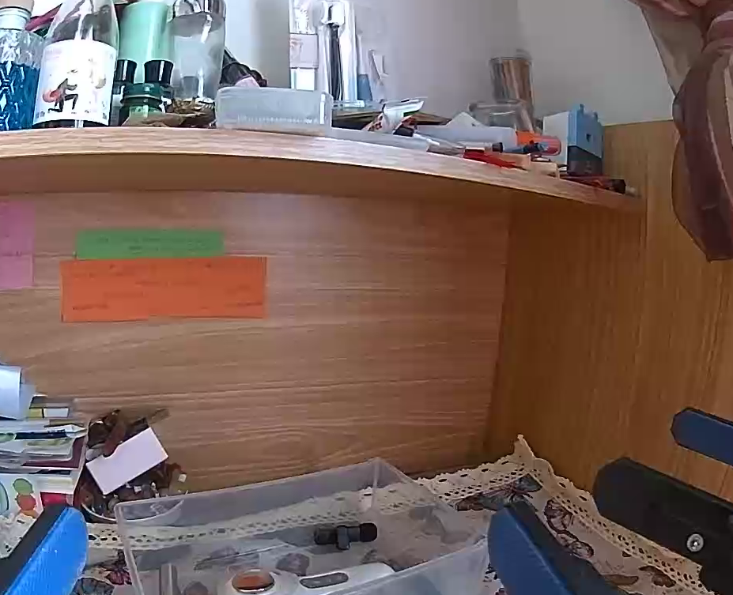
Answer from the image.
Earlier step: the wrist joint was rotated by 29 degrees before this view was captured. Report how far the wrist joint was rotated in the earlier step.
The wrist joint was rotated by 29 degrees.
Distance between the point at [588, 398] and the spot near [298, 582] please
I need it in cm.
36
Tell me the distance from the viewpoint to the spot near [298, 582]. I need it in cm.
32
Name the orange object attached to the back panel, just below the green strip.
A paper note with writing
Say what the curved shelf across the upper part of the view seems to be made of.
It seems to be made of wood or a wood-look board.
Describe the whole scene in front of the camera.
The view shows a wooden desk nook with a cluttered shelf above and paper notes stuck to the back panel. Below, a clear open container holding a few items sits on a lace-edged cloth with a butterfly pattern, next to a pile of books and papers. Blue and black gripper parts show at the lower edges.
